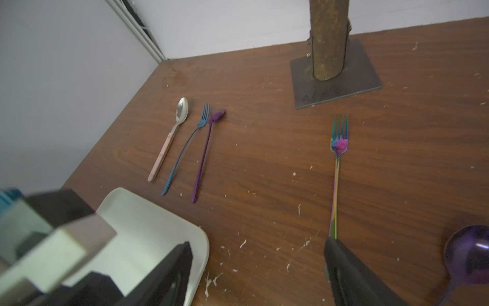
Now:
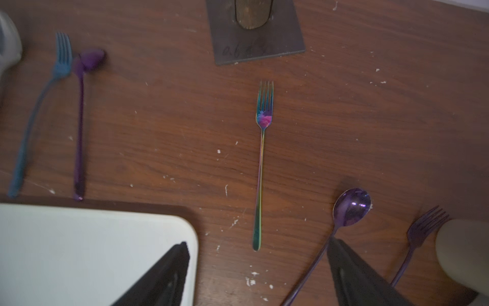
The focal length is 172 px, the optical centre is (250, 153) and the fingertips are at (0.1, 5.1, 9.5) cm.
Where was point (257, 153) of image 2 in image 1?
[331, 176]
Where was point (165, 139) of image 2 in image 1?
[252, 163]
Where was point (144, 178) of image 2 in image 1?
[234, 190]
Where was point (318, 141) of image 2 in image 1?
[409, 168]
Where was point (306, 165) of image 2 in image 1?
[393, 192]
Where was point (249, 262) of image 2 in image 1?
[321, 293]
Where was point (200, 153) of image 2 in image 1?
[277, 174]
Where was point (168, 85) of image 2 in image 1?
[259, 126]
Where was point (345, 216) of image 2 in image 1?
[468, 263]
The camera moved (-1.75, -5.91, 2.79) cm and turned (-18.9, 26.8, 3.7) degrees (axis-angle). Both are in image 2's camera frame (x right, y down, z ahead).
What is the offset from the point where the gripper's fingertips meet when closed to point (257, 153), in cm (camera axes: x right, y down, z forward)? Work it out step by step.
Same point in image 1: (331, 176)
Lens distortion: small
Corrected for the turn = (331, 176) rotated by (18.9, -26.8, -3.7) degrees = (245, 116)
Parallax in y = 116 - 153 = -37 px
Pixels from centre = 116 - 153 = -37 px
Depth = (focal length * move down - pixels from centre * move ahead) / parallax = (172 * (-5.91) - (-37) * 2.79) / (-37) = (-1016.52 - (-103.23)) / (-37) = -913.29 / (-37) = 24.7 cm
Right of the camera = (x - centre x) * depth / focal length = (257 - 250) * 24.7 / 172 = 1.0 cm
Down from the camera = (y - centre y) * depth / focal length = (153 - 153) * 24.7 / 172 = 0.0 cm
Offset = (right, down, depth) - fingertips = (1.0, 0.0, 24.7) - (0.1, 5.1, 9.5) = (0.9, -5.1, 15.2) cm
If I closed now, would that point be between the fingertips? no
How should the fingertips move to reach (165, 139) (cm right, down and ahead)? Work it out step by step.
Same point in image 1: (252, 163)
Lens distortion: small
Corrected for the turn = (252, 163) rotated by (18.9, -26.8, -3.7) degrees = (162, 104)
Parallax in y = 104 - 139 = -35 px
Pixels from centre = 104 - 153 = -49 px
Depth = (focal length * move down - pixels from centre * move ahead) / parallax = (172 * (-5.91) - (-49) * 2.79) / (-35) = (-1016.52 - (-136.71)) / (-35) = -879.81 / (-35) = 25.1 cm
Right of the camera = (x - centre x) * depth / focal length = (165 - 250) * 25.1 / 172 = -12.4 cm
Down from the camera = (y - centre y) * depth / focal length = (139 - 153) * 25.1 / 172 = -2.0 cm
Offset = (right, down, depth) - fingertips = (-12.4, -2.0, 25.1) - (0.1, 5.1, 9.5) = (-12.5, -7.1, 15.6) cm
If I closed now, would that point be between the fingertips? no
